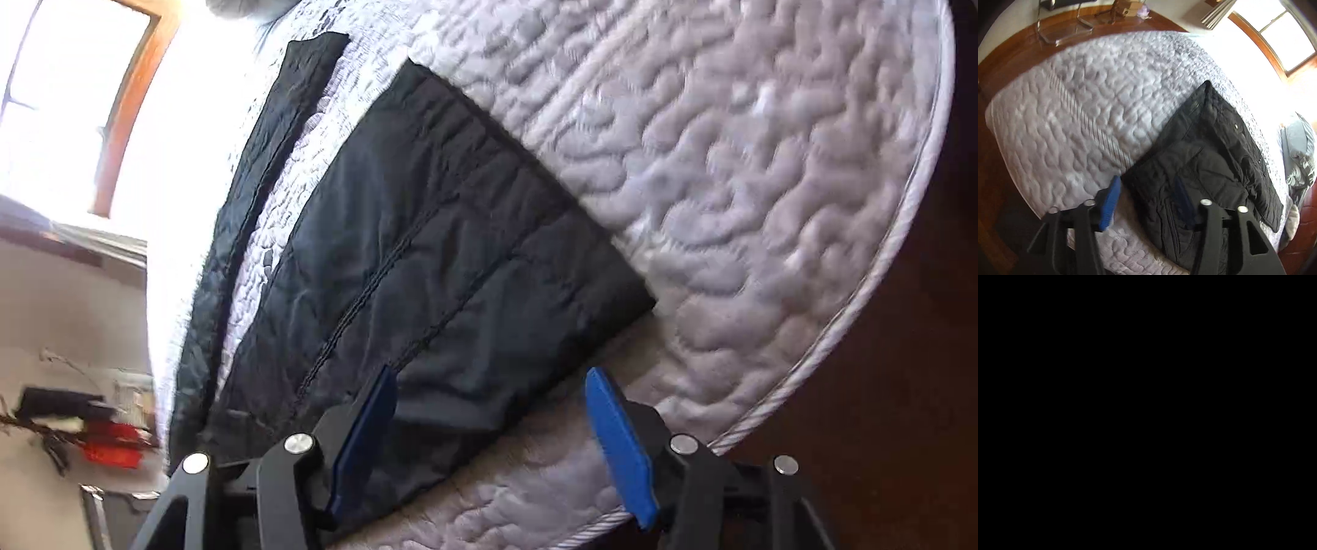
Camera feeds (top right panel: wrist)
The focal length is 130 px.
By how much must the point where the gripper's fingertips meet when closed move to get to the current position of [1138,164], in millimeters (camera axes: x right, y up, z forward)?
(-12, 7, 42)

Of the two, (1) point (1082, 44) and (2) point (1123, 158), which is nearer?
(2) point (1123, 158)

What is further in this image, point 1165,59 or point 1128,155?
point 1165,59

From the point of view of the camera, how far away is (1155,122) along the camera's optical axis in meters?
0.193

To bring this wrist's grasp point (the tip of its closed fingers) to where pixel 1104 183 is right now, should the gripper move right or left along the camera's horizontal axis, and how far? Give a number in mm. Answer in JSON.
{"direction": "left", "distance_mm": 53}

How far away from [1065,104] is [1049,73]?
3.19 inches

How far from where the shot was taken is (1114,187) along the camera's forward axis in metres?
0.090

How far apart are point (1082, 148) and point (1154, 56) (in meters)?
0.262

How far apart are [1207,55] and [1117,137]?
571mm

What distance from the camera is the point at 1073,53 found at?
0.176 m

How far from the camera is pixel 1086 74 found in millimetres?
175

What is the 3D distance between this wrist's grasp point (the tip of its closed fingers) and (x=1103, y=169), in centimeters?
6.0

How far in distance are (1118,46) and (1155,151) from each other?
24.9cm

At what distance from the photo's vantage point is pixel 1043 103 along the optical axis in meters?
0.140

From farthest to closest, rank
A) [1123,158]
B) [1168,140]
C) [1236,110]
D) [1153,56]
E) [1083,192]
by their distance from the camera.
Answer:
[1236,110]
[1153,56]
[1168,140]
[1123,158]
[1083,192]

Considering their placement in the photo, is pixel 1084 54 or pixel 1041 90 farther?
pixel 1084 54

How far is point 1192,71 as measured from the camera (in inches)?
12.38

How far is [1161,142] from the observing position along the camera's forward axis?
0.619ft

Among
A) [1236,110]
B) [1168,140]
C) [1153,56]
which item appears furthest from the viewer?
[1236,110]

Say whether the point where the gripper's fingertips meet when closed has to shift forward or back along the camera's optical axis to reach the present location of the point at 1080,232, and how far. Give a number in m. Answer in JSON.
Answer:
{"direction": "back", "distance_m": 0.084}

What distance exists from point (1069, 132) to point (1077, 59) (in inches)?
5.64

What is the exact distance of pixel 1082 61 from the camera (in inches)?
6.98

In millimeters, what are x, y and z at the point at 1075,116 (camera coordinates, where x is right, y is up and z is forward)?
(-101, 39, 158)

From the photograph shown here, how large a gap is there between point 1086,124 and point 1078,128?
0.013m

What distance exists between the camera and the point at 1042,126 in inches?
5.26

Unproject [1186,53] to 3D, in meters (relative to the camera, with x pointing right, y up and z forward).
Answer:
(0.135, 0.310, 0.352)

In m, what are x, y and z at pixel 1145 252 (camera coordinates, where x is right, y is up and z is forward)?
(-0.003, -0.154, 0.137)
